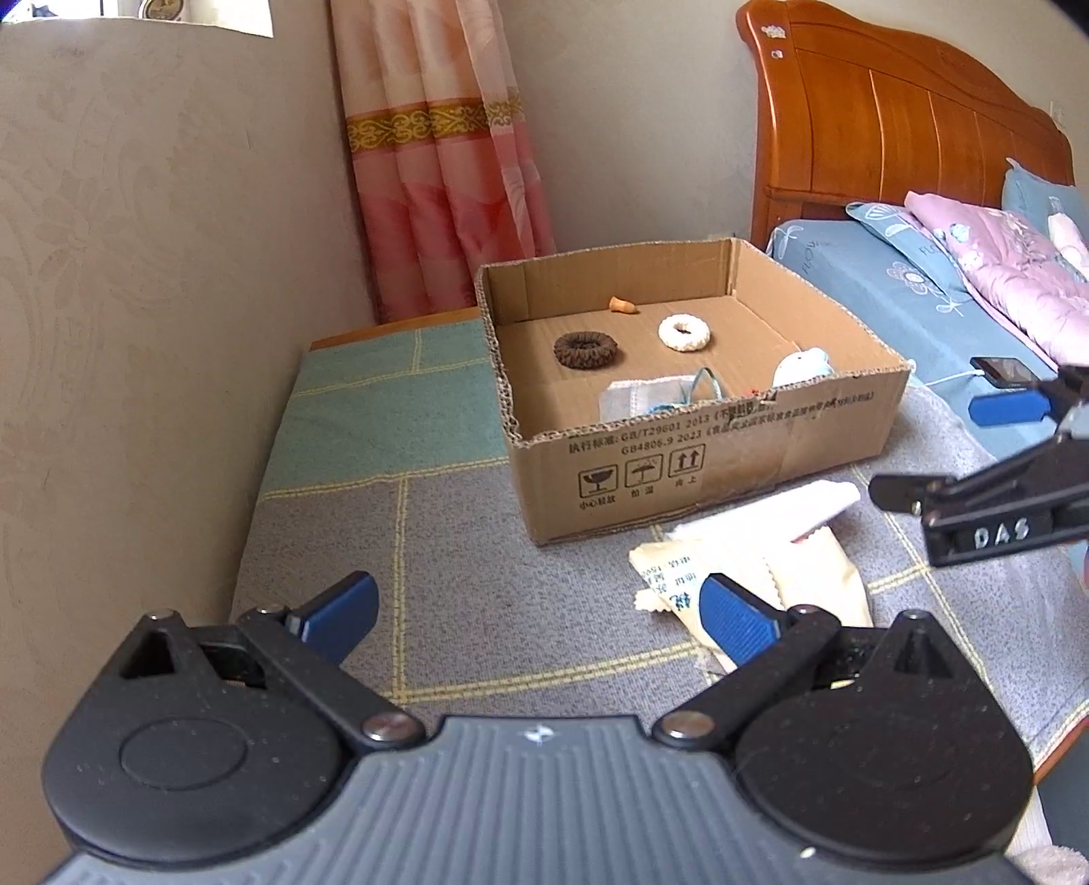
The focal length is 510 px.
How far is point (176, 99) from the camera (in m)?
0.219
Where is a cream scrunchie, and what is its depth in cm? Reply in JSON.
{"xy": [682, 333], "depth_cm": 39.8}
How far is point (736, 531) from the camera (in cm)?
23.6
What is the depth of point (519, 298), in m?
0.432
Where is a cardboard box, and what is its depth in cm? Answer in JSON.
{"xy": [584, 477], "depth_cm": 24.6}
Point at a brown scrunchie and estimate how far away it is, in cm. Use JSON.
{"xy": [576, 348], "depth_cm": 38.4}
